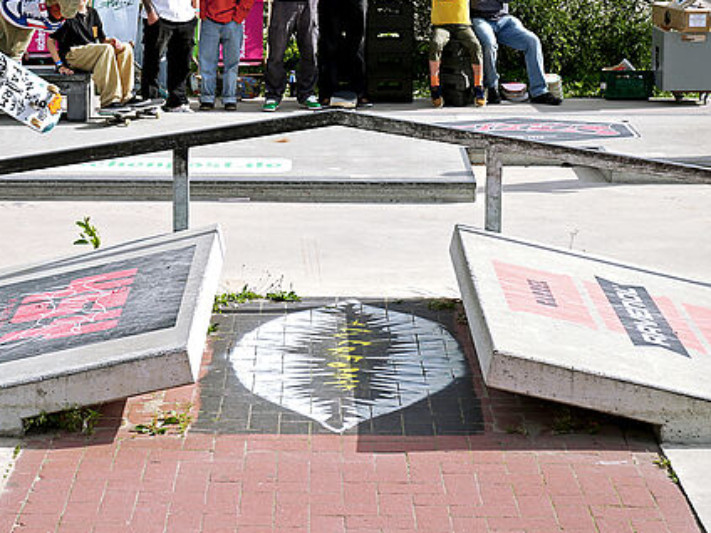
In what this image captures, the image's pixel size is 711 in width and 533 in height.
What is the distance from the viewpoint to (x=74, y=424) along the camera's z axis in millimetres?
6172

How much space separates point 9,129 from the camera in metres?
13.3

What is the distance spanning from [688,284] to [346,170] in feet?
12.8

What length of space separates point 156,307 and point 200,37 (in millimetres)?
8663

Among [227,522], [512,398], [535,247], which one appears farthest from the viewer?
[535,247]

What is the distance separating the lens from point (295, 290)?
8.26 meters

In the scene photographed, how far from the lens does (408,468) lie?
18.8 ft

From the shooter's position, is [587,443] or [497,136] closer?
[587,443]

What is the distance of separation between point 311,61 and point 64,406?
948 cm

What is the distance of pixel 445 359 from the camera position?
7070 mm

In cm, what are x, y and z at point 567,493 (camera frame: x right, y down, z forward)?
(77, 82, 553)

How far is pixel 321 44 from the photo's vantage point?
1527cm

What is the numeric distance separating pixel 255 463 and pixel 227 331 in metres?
1.79

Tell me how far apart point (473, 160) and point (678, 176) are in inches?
206

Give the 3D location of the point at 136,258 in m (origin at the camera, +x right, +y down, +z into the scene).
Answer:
(-1.09, -0.04, 7.49)

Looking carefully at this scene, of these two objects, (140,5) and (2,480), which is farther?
(140,5)

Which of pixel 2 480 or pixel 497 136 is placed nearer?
pixel 2 480

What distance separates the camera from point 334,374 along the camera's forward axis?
681 cm

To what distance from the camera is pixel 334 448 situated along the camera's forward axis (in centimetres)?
595

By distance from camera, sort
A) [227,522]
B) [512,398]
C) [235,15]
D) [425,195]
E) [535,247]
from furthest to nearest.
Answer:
[235,15]
[425,195]
[535,247]
[512,398]
[227,522]

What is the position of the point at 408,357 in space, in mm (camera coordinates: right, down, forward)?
(246, 425, 7064)

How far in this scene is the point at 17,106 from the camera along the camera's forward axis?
8069 mm

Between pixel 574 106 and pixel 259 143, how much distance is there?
13.3 feet
